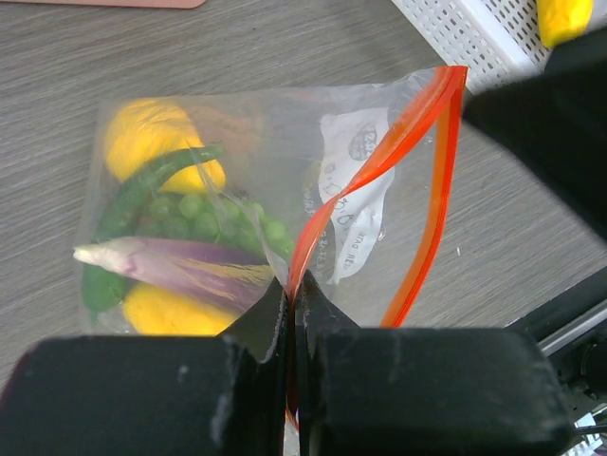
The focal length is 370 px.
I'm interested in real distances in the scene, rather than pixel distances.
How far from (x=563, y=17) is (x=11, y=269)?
1.859 feet

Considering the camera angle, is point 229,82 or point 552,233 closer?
point 229,82

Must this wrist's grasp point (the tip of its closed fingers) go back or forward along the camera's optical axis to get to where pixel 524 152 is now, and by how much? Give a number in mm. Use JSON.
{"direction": "back", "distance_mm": 20}

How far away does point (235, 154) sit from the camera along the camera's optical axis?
0.342 meters

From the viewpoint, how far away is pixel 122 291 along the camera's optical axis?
0.297 m

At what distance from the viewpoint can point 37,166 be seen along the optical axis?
30.4 centimetres

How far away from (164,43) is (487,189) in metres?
0.354

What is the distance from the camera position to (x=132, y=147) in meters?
0.316

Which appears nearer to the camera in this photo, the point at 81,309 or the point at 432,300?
the point at 81,309

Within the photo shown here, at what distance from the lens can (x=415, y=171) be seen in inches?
14.92

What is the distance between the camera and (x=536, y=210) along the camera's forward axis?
0.412 meters

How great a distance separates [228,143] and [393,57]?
0.639 feet

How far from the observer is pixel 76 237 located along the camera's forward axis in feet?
1.006

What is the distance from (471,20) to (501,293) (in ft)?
0.874

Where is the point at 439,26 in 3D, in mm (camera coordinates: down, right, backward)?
(-194, 129, -351)

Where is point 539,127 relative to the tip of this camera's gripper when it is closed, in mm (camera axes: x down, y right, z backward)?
(-52, 81, 28)

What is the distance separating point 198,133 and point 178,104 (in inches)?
1.23

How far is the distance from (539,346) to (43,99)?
1.776ft

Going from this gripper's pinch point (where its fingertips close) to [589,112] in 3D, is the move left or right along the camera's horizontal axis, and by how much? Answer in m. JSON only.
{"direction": "right", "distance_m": 0.087}

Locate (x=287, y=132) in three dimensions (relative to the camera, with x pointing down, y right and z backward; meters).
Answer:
(-0.093, -0.016, -0.357)

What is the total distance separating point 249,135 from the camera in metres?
0.349

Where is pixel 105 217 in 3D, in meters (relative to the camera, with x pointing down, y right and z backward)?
(-0.011, -0.166, -0.309)

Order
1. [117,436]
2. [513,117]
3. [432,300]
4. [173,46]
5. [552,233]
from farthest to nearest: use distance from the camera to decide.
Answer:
[552,233] > [432,300] > [173,46] > [513,117] > [117,436]

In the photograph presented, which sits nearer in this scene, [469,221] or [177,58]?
[177,58]

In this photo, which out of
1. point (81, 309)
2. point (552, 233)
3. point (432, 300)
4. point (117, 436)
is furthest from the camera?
point (552, 233)

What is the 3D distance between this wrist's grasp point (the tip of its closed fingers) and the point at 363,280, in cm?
22.2

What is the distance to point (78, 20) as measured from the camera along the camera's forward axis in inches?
12.55
